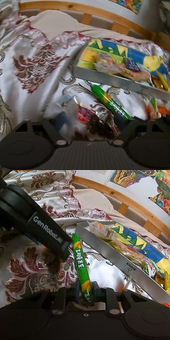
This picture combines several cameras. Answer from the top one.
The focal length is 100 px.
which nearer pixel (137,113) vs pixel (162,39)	pixel (137,113)
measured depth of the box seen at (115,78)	217 mm
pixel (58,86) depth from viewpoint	204 mm
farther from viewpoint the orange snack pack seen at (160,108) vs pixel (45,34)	pixel (45,34)
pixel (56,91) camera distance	188 mm
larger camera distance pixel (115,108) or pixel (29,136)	pixel (115,108)
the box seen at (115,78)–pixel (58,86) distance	128 mm
